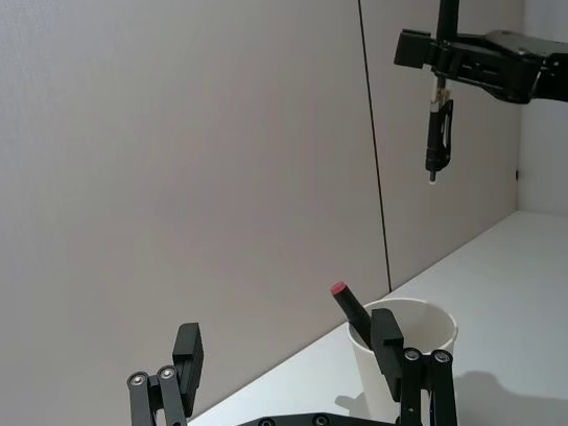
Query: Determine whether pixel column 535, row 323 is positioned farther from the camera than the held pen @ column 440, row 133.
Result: Yes.
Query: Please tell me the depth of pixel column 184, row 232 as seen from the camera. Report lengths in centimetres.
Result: The depth of pixel column 184, row 232 is 40.1 cm.
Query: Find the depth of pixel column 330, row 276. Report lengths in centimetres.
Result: Pixel column 330, row 276 has a depth from the camera of 53.7 cm.
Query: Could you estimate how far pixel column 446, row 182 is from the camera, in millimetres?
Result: The estimated depth of pixel column 446, row 182 from the camera is 671 mm.
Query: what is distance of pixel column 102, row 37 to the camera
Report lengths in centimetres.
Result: Pixel column 102, row 37 has a depth from the camera of 32.5 cm.
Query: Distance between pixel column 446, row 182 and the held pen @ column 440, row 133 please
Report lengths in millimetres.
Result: distance from pixel column 446, row 182 to the held pen @ column 440, row 133 is roughly 411 mm
